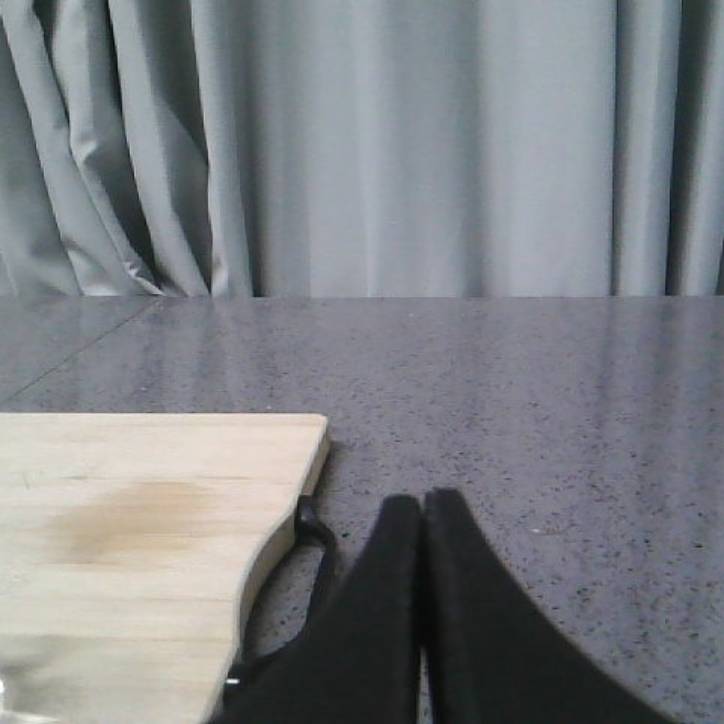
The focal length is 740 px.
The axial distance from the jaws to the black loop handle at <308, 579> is 0.140 meters.
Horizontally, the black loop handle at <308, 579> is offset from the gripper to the left.
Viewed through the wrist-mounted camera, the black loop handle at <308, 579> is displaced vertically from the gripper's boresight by 0.115 meters down.
